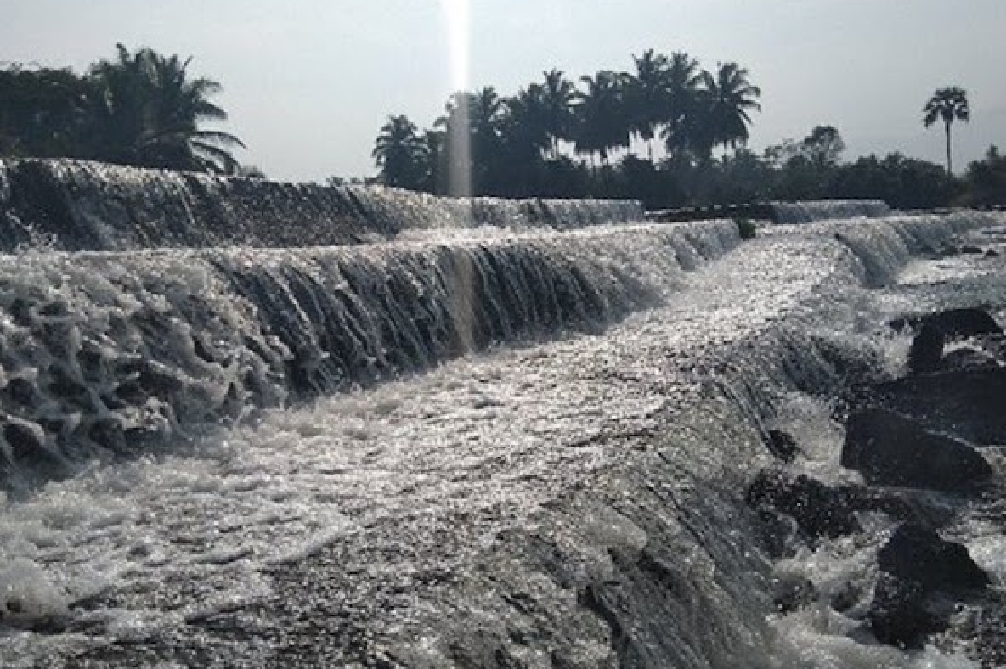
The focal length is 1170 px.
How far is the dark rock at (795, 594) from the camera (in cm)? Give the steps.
Edge pixels: (772, 598), (818, 598)
Real span ≈ 29.3 cm
Span in the image = 818 - 772 = 46 px
Depth = focal length * real span / span in the image = 1170 * 29.3 / 46 = 745.2 cm
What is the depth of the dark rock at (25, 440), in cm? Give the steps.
Edge pixels: (5, 438), (45, 438)
Real span ≈ 26.3 cm
Span in the image = 45 - 5 = 40 px
Depth = focal length * real span / span in the image = 1170 * 26.3 / 40 = 769.3 cm
